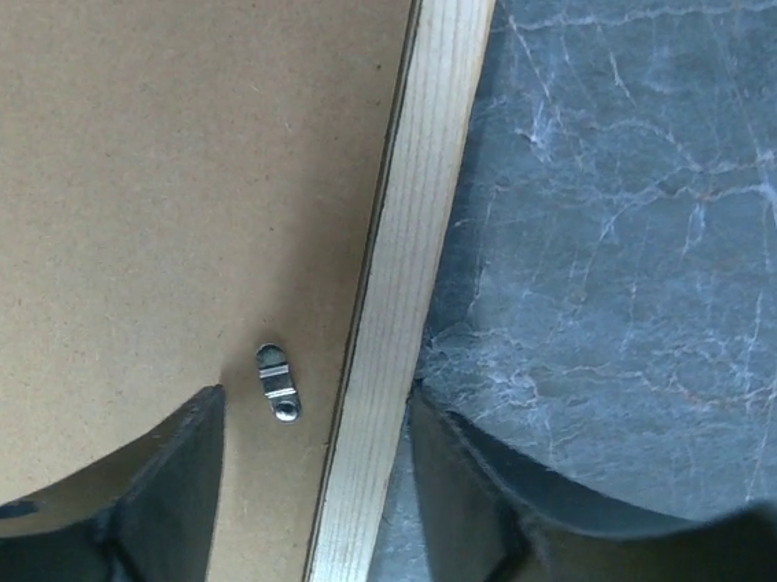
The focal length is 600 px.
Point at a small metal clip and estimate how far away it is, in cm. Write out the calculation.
Pixel: (276, 378)
Opposite edges: (266, 345), (289, 422)
Apparent size = √((289 − 266)² + (422 − 345)²) = 80 px
Physical size ≈ 2.1 cm
Distance from the camera = focal length × physical size ÷ apparent size = 600 × 2.1 ÷ 80 = 15.8 cm
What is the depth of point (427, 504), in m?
0.12
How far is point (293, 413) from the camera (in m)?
0.16
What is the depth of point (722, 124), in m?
0.14
